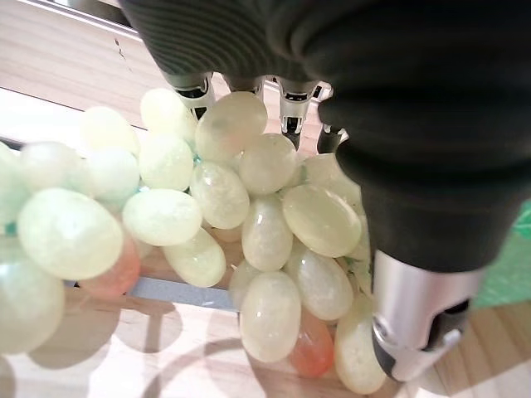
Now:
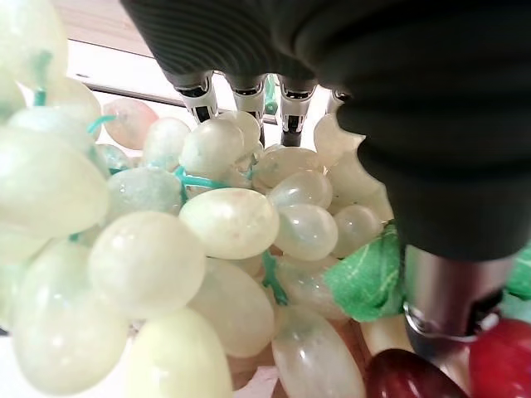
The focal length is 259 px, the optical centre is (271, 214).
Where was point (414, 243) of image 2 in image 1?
on the gripper
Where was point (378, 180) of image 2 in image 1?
on the gripper
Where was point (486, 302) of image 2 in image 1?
on the gripper
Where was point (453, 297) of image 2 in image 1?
on the gripper
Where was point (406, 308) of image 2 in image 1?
on the gripper
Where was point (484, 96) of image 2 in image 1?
on the gripper
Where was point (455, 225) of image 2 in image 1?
on the gripper
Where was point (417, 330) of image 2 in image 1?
on the gripper
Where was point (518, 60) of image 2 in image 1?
on the gripper
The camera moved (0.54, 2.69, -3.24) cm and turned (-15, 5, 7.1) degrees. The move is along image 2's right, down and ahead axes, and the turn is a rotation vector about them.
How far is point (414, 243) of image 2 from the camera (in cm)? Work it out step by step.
Match in image 1: it moves with the camera, so can't triangulate
Depth ≈ 6.2 cm
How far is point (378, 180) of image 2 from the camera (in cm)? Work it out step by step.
Match in image 1: it moves with the camera, so can't triangulate
Depth ≈ 6.2 cm
